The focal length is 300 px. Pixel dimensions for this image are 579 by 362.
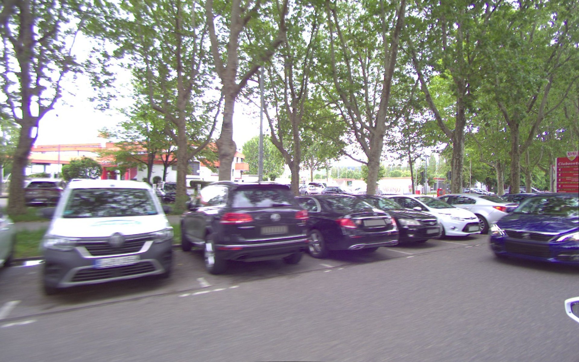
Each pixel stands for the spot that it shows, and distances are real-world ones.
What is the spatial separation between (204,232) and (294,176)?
14272mm

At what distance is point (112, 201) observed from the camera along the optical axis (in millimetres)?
6376

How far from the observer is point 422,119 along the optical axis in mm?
27627

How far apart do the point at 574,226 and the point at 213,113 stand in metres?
16.2

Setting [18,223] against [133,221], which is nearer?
[133,221]

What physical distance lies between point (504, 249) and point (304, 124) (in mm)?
20722

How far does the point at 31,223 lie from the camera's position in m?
11.3

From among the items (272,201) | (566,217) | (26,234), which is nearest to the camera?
(272,201)

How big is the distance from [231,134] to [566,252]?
9.21 metres

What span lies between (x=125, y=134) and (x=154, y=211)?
3114 cm

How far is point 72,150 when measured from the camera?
193 ft

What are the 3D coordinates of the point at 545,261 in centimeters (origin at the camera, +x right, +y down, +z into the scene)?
(525, 156, 615)

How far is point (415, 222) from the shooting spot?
802cm

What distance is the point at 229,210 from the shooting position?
4941 millimetres

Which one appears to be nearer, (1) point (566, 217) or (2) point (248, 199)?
(2) point (248, 199)

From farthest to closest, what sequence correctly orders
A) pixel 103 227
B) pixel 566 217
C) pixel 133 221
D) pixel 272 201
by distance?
pixel 566 217 → pixel 272 201 → pixel 133 221 → pixel 103 227

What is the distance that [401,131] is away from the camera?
30955 mm

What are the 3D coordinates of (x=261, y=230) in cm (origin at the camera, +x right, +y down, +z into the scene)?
(-52, 80, 522)

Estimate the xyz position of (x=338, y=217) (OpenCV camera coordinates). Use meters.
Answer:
(1.02, 0.72, 6.40)

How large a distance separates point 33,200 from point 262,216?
56.1 ft

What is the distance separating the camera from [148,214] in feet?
17.0

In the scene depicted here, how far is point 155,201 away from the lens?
5.96m

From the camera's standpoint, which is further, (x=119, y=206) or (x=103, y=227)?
(x=119, y=206)
